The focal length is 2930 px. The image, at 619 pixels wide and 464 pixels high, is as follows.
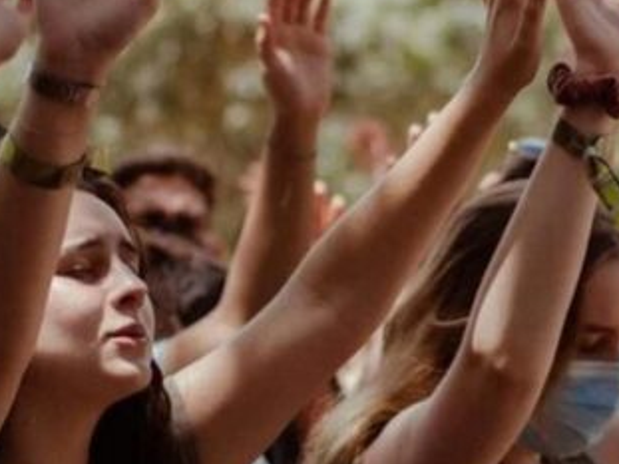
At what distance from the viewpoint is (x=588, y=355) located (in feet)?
15.3

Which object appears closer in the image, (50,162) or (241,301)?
(50,162)

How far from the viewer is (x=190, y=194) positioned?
24.2 ft

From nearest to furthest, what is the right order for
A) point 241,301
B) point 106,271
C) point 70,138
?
1. point 70,138
2. point 106,271
3. point 241,301

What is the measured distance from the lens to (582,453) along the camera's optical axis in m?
4.84

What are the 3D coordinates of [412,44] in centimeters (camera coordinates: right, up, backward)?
(74, 133, -2087)

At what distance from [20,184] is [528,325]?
1.01 meters

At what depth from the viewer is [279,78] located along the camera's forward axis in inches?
223

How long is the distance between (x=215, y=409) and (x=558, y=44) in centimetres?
1625

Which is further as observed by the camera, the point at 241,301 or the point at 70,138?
the point at 241,301

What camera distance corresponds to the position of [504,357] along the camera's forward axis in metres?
4.11

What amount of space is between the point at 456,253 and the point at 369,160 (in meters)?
3.09

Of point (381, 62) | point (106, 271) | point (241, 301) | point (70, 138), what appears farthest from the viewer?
point (381, 62)

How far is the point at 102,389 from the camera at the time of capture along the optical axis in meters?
4.00

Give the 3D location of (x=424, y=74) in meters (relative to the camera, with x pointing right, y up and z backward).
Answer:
(0.83, 1.13, -21.19)

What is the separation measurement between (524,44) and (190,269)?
254 cm

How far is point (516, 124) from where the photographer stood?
21.9 metres

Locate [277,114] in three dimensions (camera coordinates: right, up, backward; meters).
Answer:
(-0.06, 0.23, -5.80)

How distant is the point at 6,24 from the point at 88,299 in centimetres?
131

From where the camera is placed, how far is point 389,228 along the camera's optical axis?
418 centimetres

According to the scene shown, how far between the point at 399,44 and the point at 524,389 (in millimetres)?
16908

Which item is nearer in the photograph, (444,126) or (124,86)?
(444,126)

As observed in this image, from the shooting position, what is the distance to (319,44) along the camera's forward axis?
5633 millimetres
